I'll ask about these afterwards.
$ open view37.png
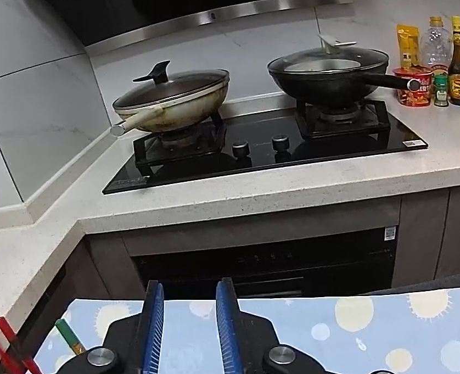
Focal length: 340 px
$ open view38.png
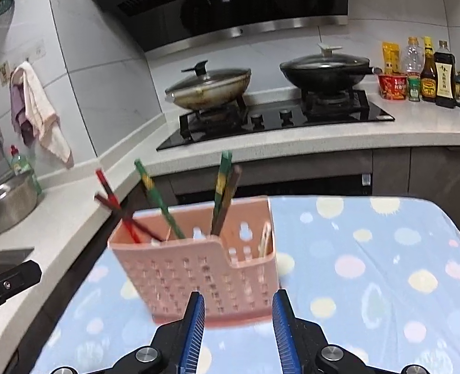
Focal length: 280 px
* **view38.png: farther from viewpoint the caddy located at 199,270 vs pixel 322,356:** the caddy located at 199,270
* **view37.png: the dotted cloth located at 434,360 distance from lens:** 12 in
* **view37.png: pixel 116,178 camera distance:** 33 in
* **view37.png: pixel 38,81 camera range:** 31 in
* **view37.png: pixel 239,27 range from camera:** 41 in
